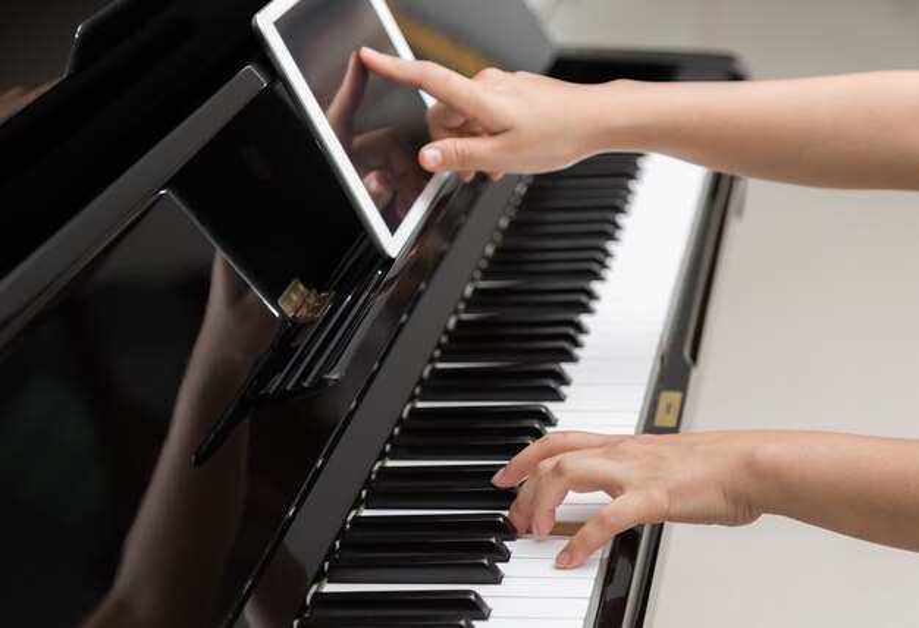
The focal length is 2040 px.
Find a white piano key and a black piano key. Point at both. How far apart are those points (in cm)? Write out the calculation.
White piano key: pixel (561, 512), depth: about 113.4 cm
Black piano key: pixel (398, 605), depth: about 105.5 cm
Gap across the image: about 9.7 cm
Depth gap = 113.4 - 105.5 = 7.9 cm
Distance = sqrt(gap across the image^2 + depth gap^2) = sqrt(9.7^2 + 7.9^2) = 12.5 cm
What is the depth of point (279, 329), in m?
1.137
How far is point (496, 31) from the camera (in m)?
1.540
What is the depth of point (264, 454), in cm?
108.3
